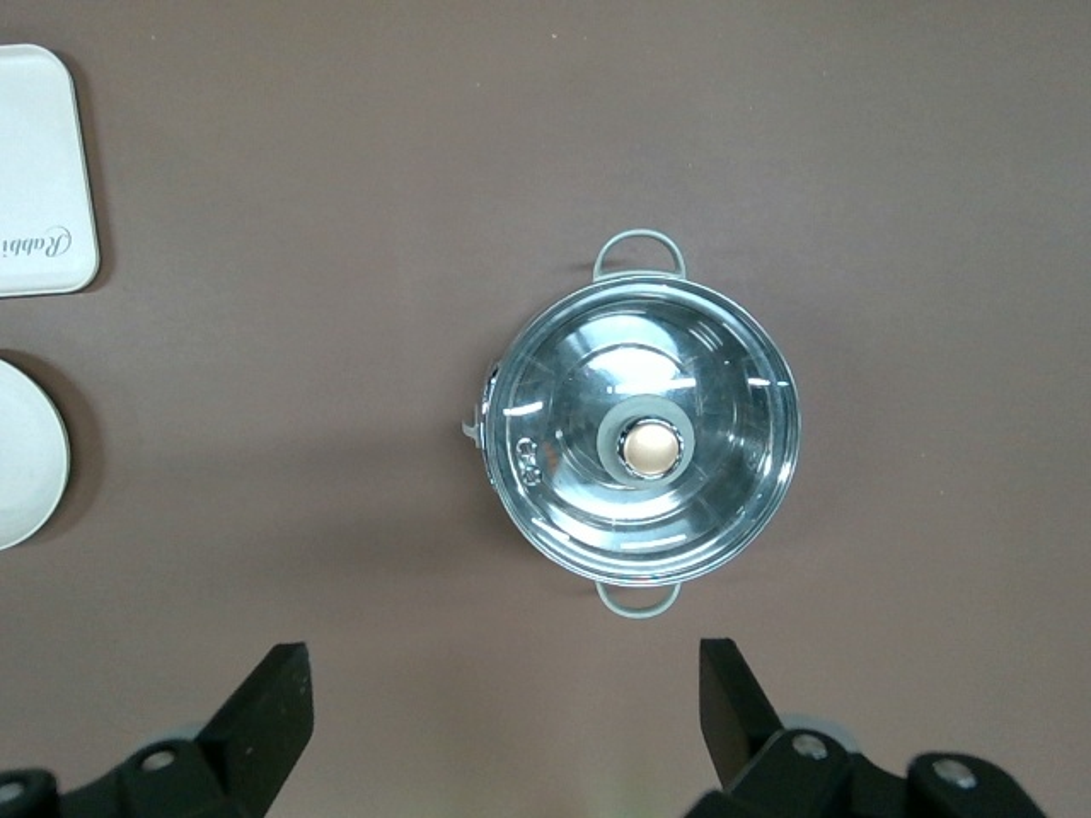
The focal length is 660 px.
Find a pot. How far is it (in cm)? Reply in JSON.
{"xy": [645, 442], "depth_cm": 45.4}
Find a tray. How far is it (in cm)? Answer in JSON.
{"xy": [43, 169], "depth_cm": 61.0}
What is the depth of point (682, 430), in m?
0.47
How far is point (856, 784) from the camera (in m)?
0.10
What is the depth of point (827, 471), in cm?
63.7
